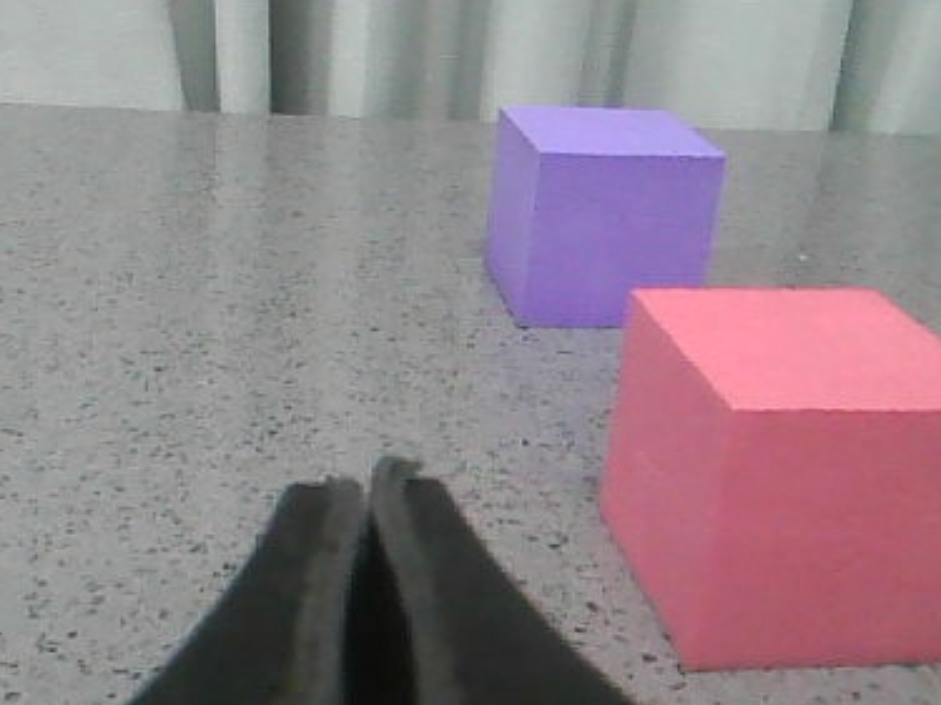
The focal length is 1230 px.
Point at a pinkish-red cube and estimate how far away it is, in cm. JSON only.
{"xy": [814, 457], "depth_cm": 23.4}
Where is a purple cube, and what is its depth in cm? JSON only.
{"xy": [600, 212], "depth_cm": 39.0}
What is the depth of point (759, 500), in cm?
23.6
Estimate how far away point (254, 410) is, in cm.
33.9
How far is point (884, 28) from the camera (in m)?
0.68
